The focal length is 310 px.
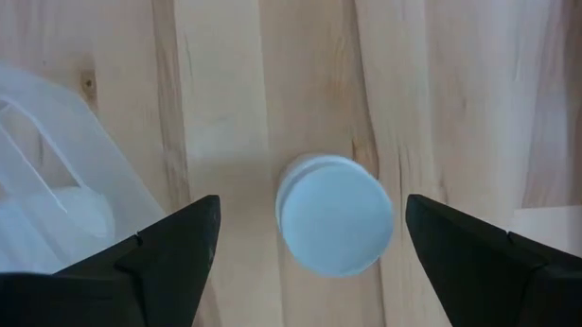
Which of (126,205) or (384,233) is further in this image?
(126,205)

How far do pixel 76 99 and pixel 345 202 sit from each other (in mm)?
153

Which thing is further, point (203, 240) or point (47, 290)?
point (203, 240)

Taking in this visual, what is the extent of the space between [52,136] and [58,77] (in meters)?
0.03

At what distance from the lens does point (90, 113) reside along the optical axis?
16.4 cm

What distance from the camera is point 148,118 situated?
0.17m

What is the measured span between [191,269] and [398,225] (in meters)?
0.12

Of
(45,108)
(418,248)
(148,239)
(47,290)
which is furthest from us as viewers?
(45,108)

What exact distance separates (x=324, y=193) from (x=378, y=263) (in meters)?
0.09

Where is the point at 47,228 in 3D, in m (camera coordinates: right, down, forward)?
(-0.128, 0.034, 0.162)

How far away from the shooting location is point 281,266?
6.71 inches

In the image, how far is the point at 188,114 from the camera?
0.549 feet

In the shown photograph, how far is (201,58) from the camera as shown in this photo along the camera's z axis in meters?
0.17

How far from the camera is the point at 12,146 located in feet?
0.53

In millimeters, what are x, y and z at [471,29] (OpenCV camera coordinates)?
(99, -73, 166)

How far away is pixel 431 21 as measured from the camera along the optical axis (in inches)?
6.51

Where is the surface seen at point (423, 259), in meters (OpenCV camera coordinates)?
(0.042, 0.030, 0.098)

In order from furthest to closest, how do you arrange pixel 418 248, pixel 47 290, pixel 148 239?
pixel 418 248, pixel 148 239, pixel 47 290

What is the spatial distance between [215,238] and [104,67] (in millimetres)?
127

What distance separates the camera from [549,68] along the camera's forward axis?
167 millimetres

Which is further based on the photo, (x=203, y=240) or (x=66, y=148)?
(x=66, y=148)

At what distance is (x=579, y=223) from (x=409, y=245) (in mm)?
98

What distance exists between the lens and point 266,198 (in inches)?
6.65
